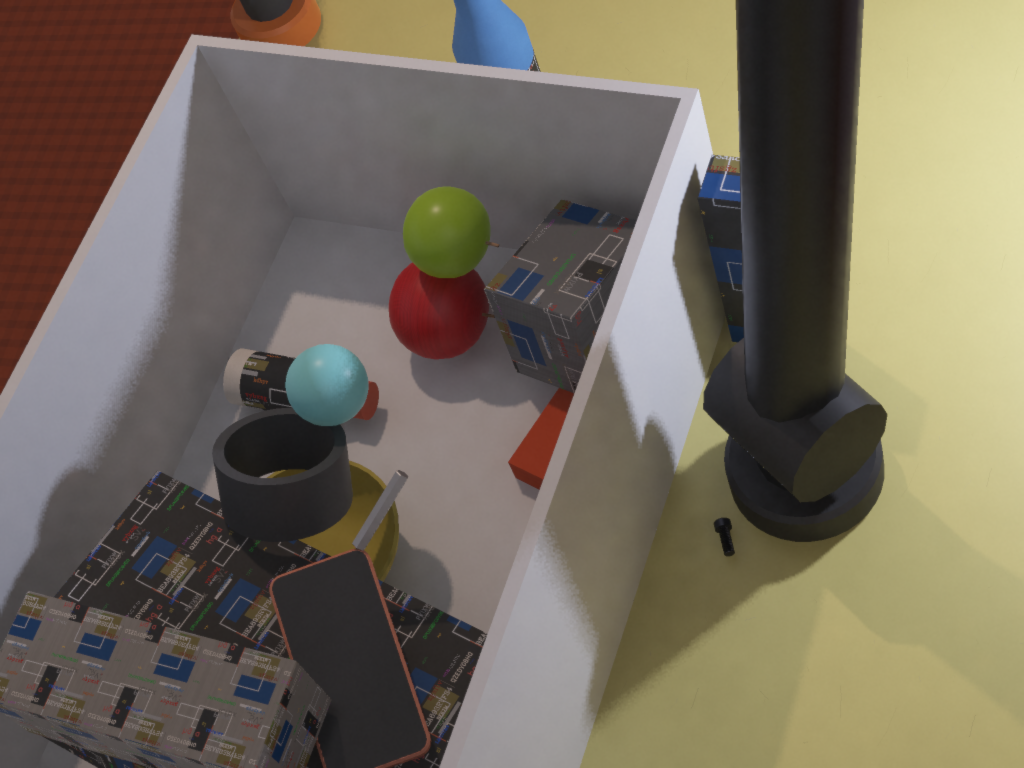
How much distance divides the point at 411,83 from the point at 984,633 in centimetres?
55.4

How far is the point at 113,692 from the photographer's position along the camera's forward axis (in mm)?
1056

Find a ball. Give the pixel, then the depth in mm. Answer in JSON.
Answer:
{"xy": [327, 385], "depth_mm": 1176}

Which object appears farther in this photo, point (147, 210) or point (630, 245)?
point (147, 210)

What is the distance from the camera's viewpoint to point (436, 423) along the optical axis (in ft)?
4.413

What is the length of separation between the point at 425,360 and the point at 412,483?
110 millimetres

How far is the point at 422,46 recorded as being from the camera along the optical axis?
1.562 metres

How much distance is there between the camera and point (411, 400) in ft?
4.468

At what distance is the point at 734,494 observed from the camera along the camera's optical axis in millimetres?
1228

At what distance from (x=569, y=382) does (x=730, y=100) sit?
0.315 metres

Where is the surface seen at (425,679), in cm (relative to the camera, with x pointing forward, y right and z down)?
(113.8, -5.6, 19.3)

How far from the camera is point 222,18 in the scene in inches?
110.74

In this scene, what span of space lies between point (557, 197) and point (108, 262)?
1.107ft

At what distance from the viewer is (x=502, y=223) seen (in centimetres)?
138.7

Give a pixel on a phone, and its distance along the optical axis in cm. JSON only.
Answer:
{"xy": [351, 662], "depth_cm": 111.6}

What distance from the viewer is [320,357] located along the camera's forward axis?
1183mm

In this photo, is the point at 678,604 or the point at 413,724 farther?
the point at 678,604

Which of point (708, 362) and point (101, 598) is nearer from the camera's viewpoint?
point (101, 598)

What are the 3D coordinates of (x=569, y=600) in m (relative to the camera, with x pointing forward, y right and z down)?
(1.098, 0.036, 0.136)
